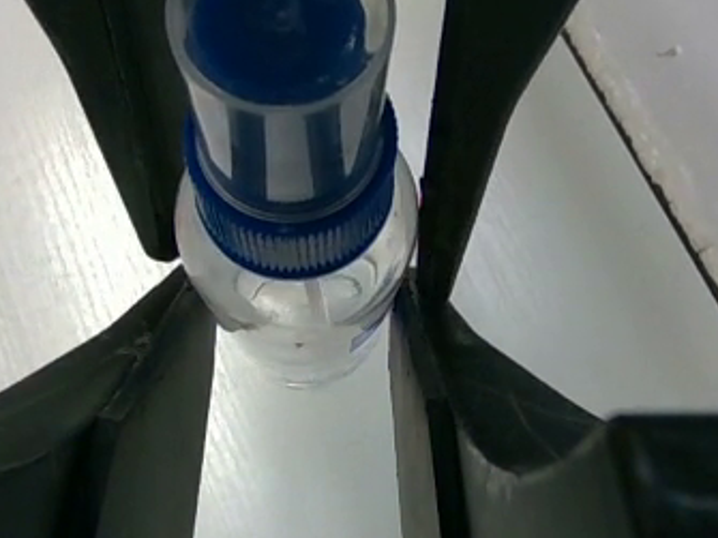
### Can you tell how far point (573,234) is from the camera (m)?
Approximately 0.391 m

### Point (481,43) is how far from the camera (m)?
Approximately 0.085 m

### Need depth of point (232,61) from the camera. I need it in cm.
Approximately 6.6 cm

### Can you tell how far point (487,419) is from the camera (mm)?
Approximately 83 mm

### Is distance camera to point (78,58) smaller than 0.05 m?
No

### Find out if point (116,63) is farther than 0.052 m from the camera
Yes

